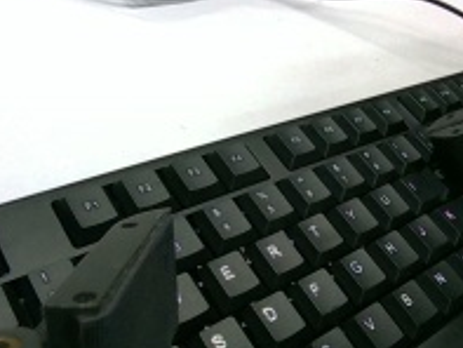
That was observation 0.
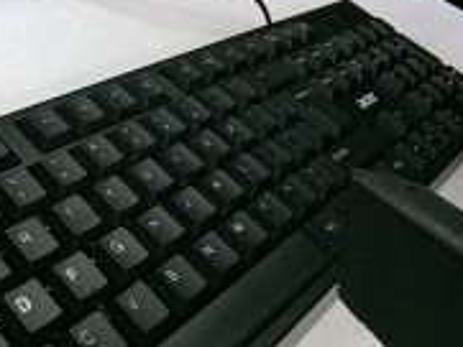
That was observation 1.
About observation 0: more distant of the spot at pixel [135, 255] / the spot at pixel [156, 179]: The spot at pixel [156, 179].
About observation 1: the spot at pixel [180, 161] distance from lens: 22.3 centimeters.
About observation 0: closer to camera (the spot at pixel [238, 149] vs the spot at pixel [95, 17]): The spot at pixel [238, 149].
